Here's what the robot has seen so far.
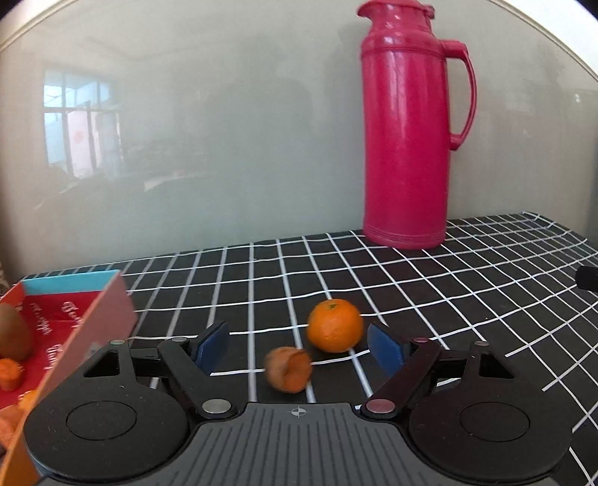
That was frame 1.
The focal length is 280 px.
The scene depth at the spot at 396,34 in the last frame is 26 cm.
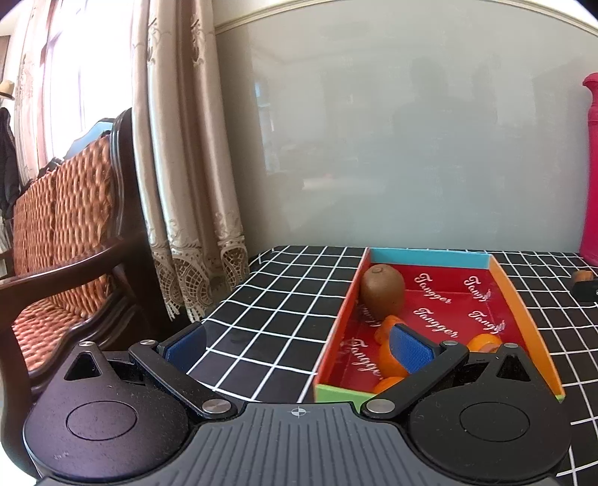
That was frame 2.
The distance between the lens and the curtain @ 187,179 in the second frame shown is 51 cm.
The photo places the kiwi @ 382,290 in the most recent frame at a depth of 27 cm.
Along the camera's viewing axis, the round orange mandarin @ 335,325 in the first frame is 19 cm out.
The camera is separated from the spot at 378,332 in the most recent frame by 26 cm.
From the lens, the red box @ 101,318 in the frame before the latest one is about 18 cm away.
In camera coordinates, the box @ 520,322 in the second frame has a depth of 19 cm.
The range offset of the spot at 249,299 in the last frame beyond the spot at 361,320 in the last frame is 8 cm.
